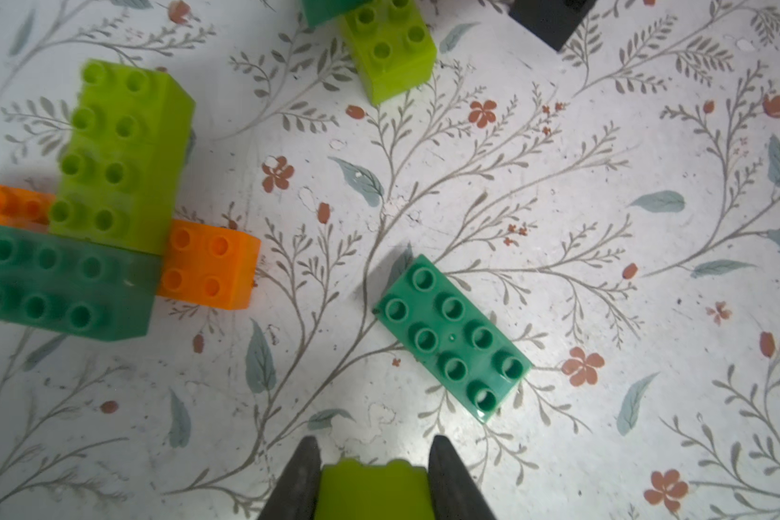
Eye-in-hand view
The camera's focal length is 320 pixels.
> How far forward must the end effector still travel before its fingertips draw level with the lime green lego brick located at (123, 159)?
6.0 cm
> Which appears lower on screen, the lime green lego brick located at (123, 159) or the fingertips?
the fingertips
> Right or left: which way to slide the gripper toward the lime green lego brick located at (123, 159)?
left
